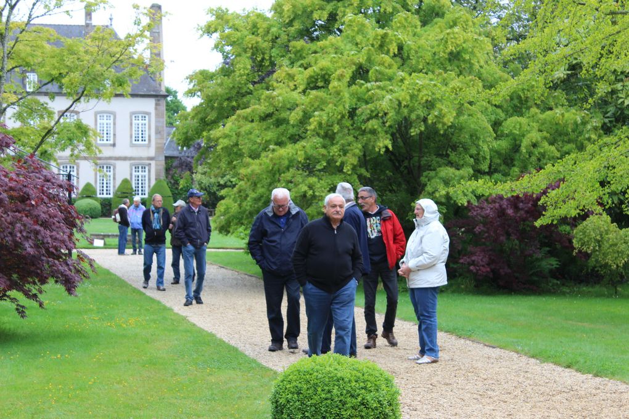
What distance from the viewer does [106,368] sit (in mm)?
8094

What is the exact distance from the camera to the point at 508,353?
9578mm

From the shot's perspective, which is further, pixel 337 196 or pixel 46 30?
pixel 46 30

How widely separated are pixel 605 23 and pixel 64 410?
9.31 m

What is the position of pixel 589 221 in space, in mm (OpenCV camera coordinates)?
(5689, 248, 16328)

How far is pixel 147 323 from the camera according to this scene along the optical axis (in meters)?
11.4

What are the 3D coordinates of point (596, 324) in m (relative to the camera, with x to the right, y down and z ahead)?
(4.58, 1.87, 12.84)

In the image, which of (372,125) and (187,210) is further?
(372,125)

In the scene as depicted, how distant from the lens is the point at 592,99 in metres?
14.0

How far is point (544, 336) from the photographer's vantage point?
11109 millimetres

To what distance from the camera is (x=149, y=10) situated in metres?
19.4

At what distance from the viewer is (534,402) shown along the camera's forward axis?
23.2 ft

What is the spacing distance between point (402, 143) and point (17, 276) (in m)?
11.3

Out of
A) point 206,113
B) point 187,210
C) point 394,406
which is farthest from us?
point 206,113

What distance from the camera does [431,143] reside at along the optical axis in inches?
742

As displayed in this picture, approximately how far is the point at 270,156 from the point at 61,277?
7.70 metres

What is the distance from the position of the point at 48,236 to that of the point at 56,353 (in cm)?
137

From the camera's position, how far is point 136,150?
56.8 meters

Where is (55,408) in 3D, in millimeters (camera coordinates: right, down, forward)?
(-2117, 1624, 6453)

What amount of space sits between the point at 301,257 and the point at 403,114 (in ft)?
32.1

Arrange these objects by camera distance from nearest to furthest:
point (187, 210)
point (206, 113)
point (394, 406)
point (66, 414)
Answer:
point (394, 406)
point (66, 414)
point (187, 210)
point (206, 113)

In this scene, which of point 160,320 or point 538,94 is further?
point 538,94

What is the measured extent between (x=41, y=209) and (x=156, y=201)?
22.8 feet
